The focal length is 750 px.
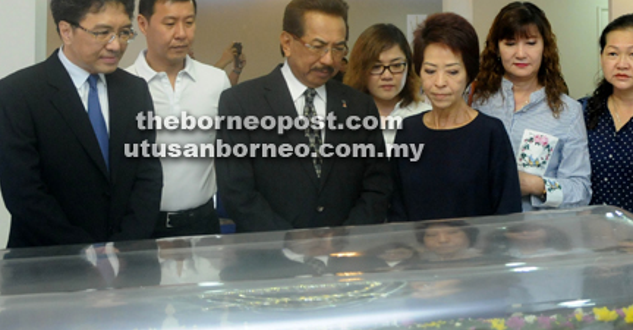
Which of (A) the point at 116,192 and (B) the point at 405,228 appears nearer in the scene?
(B) the point at 405,228

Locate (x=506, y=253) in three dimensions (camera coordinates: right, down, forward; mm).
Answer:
(265, 123, 1074)

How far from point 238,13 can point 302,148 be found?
12.7 m

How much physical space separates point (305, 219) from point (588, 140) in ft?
3.46

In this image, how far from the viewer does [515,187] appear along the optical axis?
2.13 m

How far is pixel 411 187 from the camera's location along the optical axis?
2.20 m

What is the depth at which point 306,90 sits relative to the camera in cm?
223

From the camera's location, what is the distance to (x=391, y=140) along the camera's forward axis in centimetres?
263

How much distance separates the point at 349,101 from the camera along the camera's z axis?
2.26m

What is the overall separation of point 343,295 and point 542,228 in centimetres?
46

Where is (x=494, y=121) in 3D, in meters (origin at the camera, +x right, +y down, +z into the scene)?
(0.51, -0.13, 2.20)

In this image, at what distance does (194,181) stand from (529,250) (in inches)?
56.6

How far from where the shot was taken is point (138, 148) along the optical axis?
2148mm

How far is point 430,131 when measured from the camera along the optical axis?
7.28 ft

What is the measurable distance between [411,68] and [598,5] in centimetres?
759

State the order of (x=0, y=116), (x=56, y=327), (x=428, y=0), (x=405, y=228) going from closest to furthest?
1. (x=56, y=327)
2. (x=405, y=228)
3. (x=0, y=116)
4. (x=428, y=0)

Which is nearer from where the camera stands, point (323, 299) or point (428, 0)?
point (323, 299)

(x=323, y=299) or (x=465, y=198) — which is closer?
(x=323, y=299)

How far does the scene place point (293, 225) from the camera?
215 cm

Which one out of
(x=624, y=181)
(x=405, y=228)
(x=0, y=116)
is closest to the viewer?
(x=405, y=228)

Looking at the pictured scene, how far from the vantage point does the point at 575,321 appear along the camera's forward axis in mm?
969

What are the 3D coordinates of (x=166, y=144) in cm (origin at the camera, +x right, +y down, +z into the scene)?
(-46, -6, 230)

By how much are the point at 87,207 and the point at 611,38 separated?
70.6 inches
